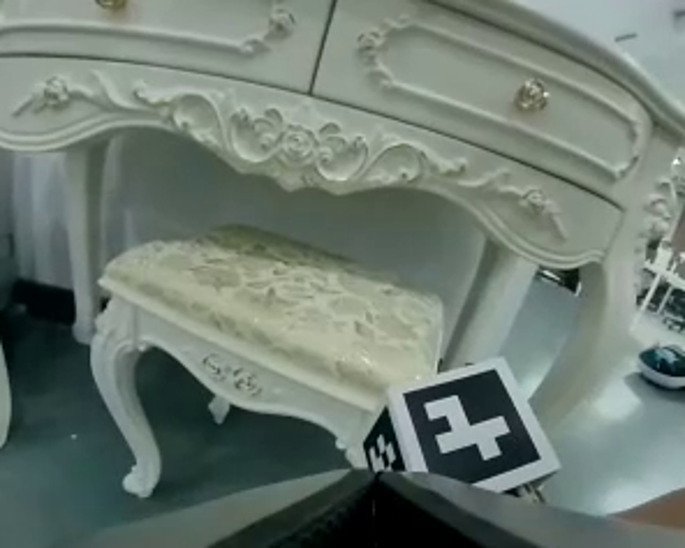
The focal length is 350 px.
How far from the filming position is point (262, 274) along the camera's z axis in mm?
384

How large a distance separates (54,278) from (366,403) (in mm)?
925

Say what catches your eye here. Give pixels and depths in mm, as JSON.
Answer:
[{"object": "white dressing table", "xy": [322, 40], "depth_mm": 297}]

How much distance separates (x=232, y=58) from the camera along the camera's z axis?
0.294 meters

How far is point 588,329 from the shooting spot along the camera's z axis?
1.355 ft

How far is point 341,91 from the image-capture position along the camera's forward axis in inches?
12.23

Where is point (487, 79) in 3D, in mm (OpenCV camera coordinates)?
(135, -189, 297)

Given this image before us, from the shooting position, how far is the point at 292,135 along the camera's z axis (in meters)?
0.315

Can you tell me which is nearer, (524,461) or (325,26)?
(524,461)

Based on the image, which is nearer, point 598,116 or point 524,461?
point 524,461

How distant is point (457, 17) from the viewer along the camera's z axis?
0.916ft

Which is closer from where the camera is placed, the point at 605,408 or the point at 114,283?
the point at 114,283

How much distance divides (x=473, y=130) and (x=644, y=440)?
4.775 ft

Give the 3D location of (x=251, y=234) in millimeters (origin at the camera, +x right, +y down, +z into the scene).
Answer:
(-120, -52, 455)

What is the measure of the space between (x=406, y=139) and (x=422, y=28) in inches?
4.21

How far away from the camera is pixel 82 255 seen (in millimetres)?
675

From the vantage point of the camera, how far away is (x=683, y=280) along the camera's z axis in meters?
3.837

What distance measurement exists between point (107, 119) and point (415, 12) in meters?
0.304
